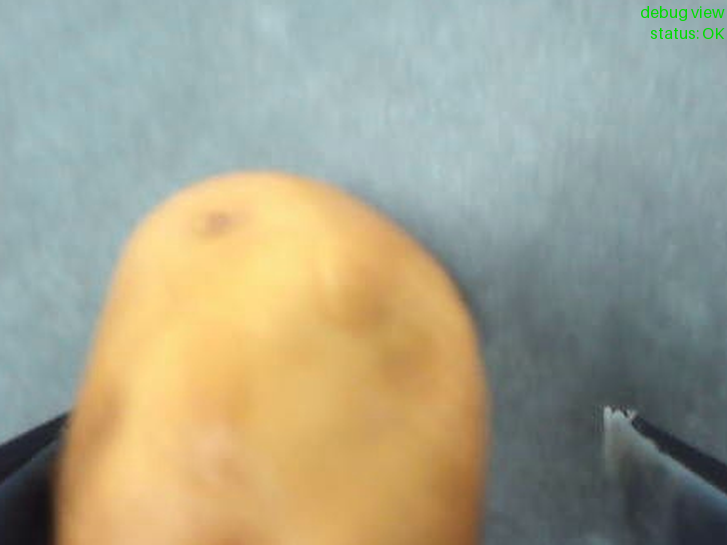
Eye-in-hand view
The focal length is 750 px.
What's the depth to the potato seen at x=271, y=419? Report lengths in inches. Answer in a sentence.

Along the camera's viewing axis, the potato seen at x=271, y=419 is 3.5 inches out.

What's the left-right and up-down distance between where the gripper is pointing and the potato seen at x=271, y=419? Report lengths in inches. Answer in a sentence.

To line the gripper up with the potato seen at x=271, y=419, it should move 0.4 inches to the left and 1.0 inches up.

